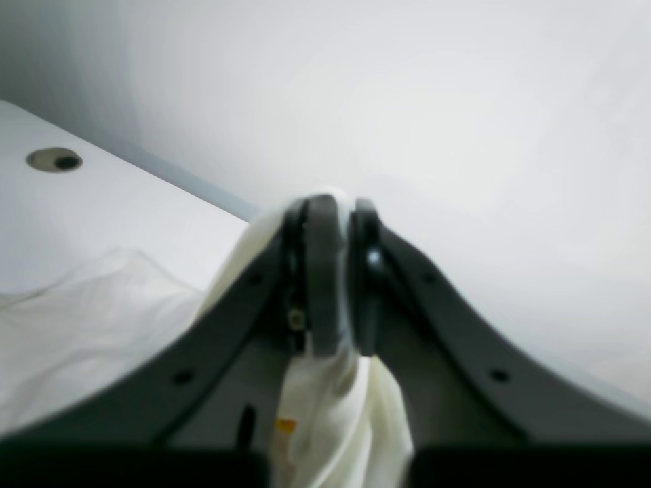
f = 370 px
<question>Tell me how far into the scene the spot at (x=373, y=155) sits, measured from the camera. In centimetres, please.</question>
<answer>Around 60.8 centimeters.</answer>
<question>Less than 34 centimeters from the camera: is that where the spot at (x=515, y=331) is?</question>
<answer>No.</answer>
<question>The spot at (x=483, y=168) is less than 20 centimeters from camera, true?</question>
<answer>No.</answer>
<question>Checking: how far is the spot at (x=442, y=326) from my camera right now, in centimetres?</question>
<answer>About 6.9 centimeters from the camera.</answer>
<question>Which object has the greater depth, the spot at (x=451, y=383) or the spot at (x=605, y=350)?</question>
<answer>The spot at (x=605, y=350) is deeper.</answer>
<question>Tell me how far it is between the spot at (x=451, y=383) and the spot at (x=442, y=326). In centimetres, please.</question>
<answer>Best guess: 1.1 centimeters.</answer>
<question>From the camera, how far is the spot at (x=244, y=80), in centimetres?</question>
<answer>About 64.5 centimeters from the camera.</answer>
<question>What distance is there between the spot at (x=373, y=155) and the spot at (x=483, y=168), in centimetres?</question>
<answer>About 17.1 centimeters.</answer>
